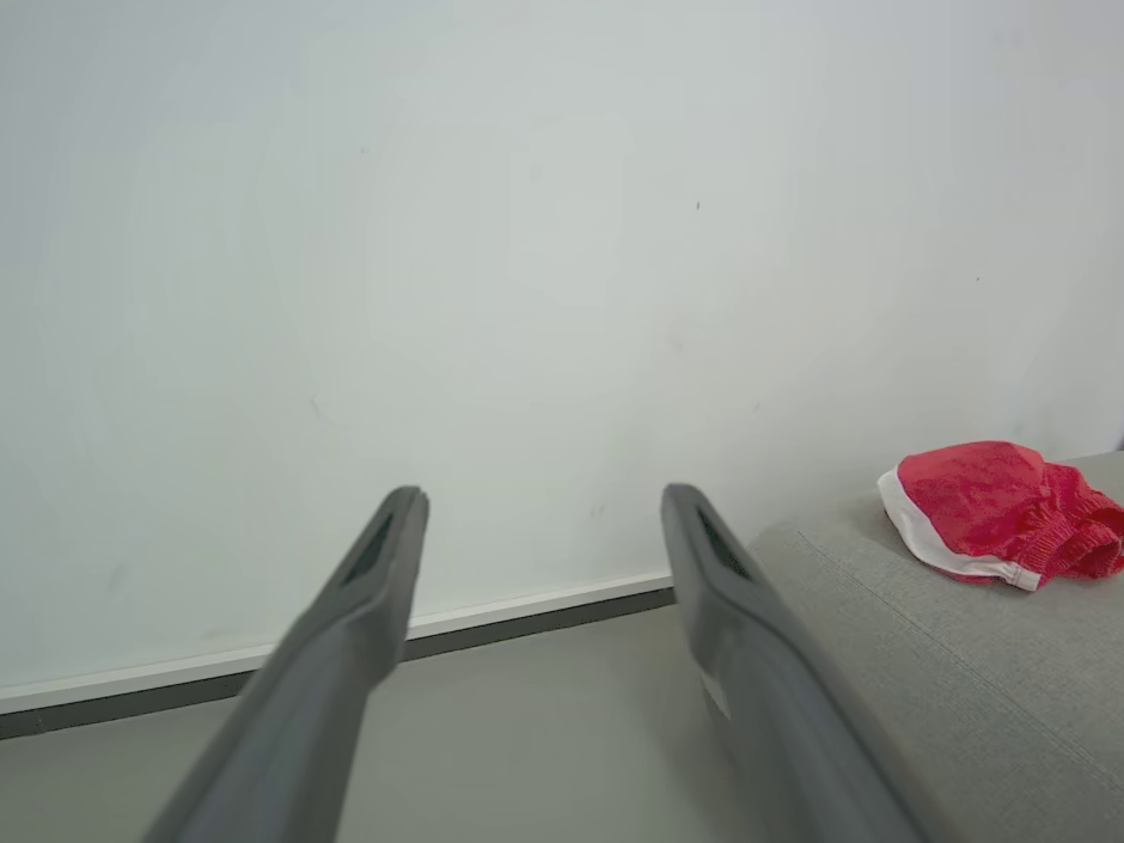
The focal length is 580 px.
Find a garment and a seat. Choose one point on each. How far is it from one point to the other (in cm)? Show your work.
Garment: at (1009, 513), depth ≈ 46.2 cm
Seat: at (1020, 695), depth ≈ 40.7 cm
Difference in the image plane ≈ 13.2 cm
Depth difference = 46.2 - 40.7 = 5.5 cm
Straight-line distance = sqrt(difference in the image plane^2 + depth difference^2) = sqrt(13.2^2 + 5.5^2) = 14.3 cm
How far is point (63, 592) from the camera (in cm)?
56.7
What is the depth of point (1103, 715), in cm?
38.0
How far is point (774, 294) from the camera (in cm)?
73.8
